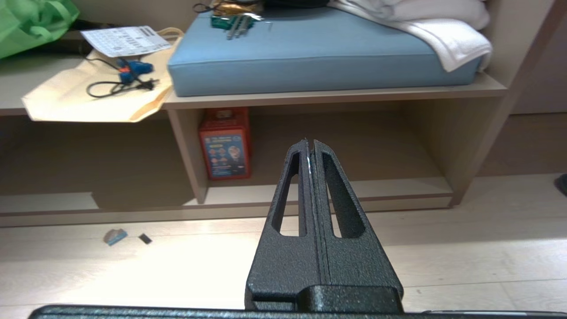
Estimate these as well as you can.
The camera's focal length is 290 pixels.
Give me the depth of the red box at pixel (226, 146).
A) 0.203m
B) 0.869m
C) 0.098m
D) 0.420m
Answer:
B) 0.869m
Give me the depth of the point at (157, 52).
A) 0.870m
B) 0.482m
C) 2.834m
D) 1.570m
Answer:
A) 0.870m
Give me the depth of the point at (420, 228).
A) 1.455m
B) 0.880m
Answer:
B) 0.880m
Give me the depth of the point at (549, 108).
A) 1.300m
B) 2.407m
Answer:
A) 1.300m
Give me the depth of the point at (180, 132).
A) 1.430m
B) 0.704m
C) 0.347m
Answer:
B) 0.704m
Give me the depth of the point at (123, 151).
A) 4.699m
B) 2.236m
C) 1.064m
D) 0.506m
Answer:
C) 1.064m
